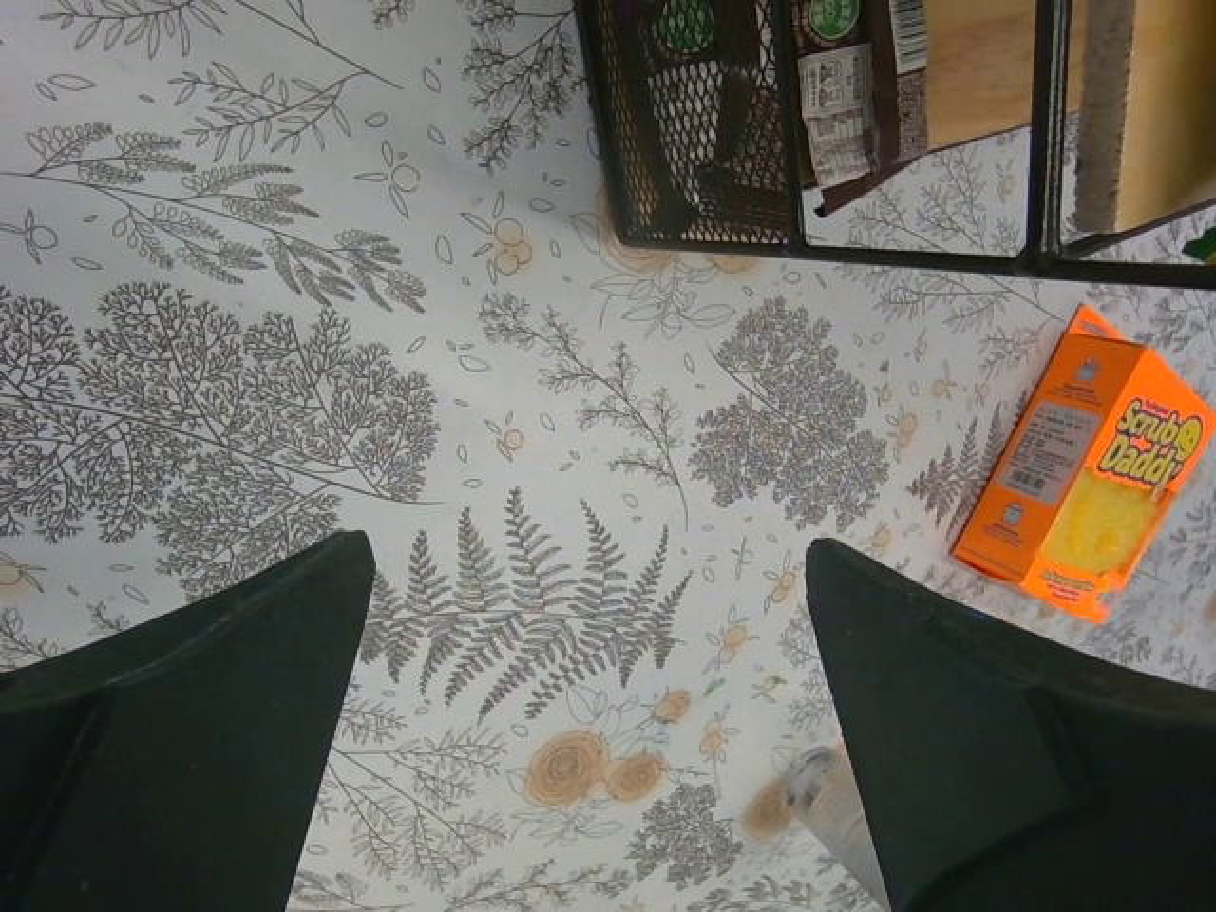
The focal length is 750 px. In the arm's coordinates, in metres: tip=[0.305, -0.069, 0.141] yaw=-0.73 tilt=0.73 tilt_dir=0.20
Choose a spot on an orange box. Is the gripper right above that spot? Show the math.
Orange box: at (1112, 436)
Where the gripper would land: (419, 417)
Error right in the picture: about 0.332 m
Error up in the picture: about -0.035 m
Picture right, in the arm's axes = (cos(yaw), sin(yaw)) = (cos(-0.73), sin(-0.73)) = (0.745, -0.667)
Picture up, in the arm's axes = (-sin(yaw), cos(yaw)) = (0.667, 0.745)
Move = error right * picture right + error up * picture up = 0.332 * (0.745, -0.667) + (-0.035) * (0.667, 0.745) = (0.224, -0.248) m
Goal = tip + move = (0.305, -0.069) + (0.224, -0.248) = (0.529, -0.317) m
Distance to move = sqrt(0.224^2 + (-0.248)^2) = 0.334 m
Lined up (within 0.02 m)? 0.334 >= 0.02, so no
